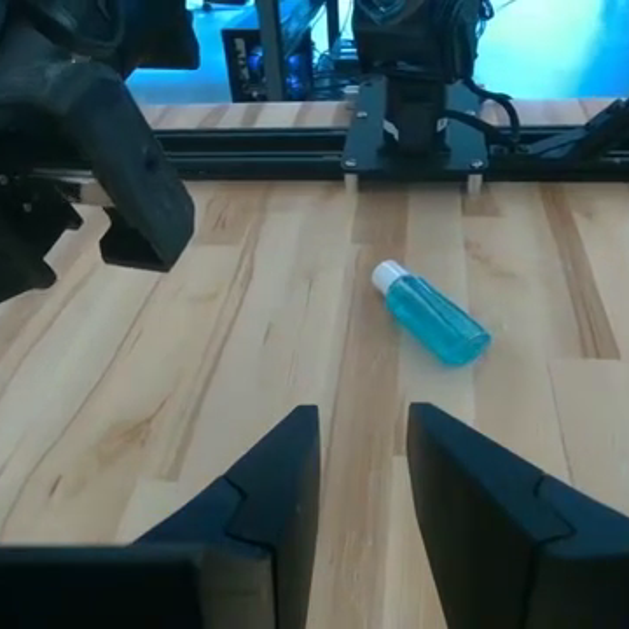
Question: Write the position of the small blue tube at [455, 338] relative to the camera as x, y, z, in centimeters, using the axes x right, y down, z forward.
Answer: [8.2, 1.1, 33.5]

